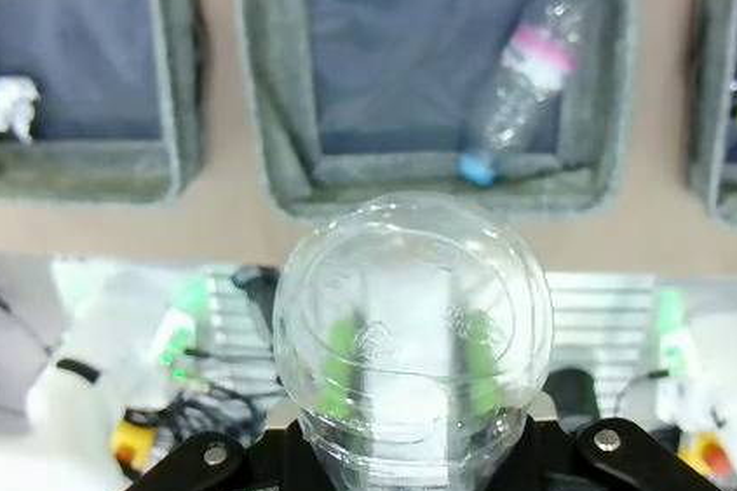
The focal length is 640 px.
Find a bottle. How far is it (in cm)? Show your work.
Position in the image: (542, 49)
Edge pixels: (496, 73), (551, 101)
Size in the image = sqrt((551 - 496)**2 + (101 - 73)**2) = 62 px
Actual size ~ 4.8 cm
Depth = focal length * actual size / size in the image = 640 * 4.8 / 62 = 49.5 cm
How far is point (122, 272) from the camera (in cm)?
82.4
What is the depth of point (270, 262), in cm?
63.3
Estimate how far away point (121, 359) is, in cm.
72.3
